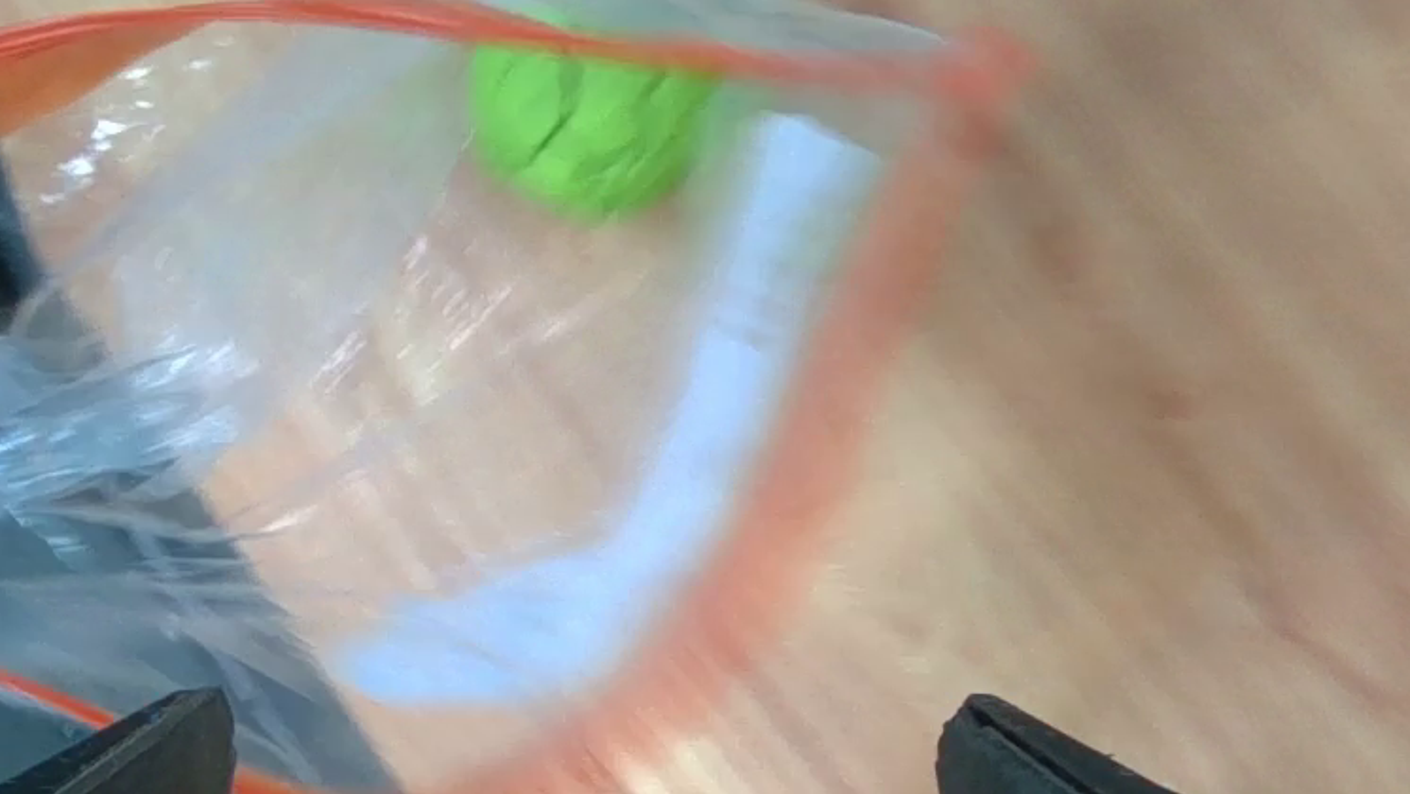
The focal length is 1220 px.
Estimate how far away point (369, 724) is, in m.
0.42
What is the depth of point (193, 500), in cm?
43.0
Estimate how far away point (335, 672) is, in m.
0.42
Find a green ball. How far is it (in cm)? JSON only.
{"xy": [584, 125], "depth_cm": 34.6}
